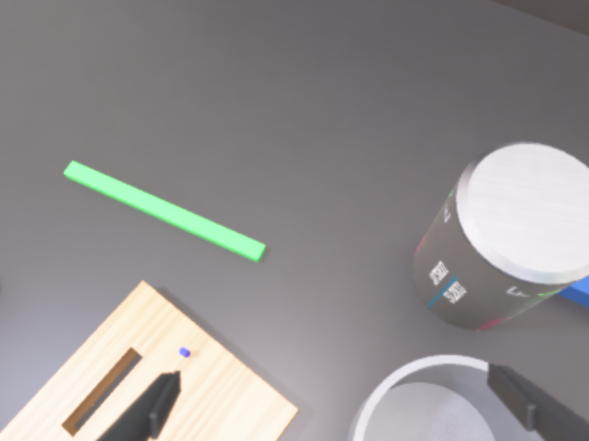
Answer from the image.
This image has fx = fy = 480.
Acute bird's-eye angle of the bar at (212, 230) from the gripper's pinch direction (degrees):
26 degrees
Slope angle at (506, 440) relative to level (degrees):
88 degrees
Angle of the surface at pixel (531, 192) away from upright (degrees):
90 degrees
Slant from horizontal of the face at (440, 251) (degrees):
90 degrees
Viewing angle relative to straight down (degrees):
24 degrees
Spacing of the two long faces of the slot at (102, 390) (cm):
1.1 centimetres
